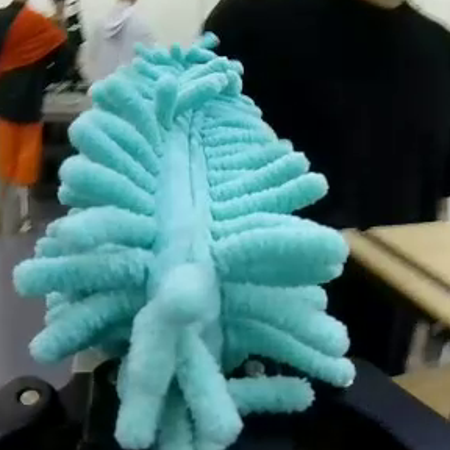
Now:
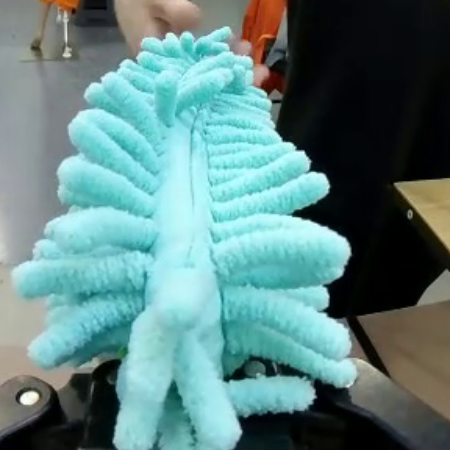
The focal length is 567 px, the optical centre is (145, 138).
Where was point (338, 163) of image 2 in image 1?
hidden
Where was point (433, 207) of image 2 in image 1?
hidden
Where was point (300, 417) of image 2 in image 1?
on the gripper
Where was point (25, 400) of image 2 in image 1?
on the gripper
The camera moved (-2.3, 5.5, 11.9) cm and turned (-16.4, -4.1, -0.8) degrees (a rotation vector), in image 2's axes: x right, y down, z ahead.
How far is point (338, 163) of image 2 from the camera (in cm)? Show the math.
Same point in image 1: hidden, so can't triangulate
Depth by eye ≈ 67.7 cm
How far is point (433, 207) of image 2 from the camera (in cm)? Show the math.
Same point in image 1: hidden, so can't triangulate
Depth by eye ≈ 40.8 cm
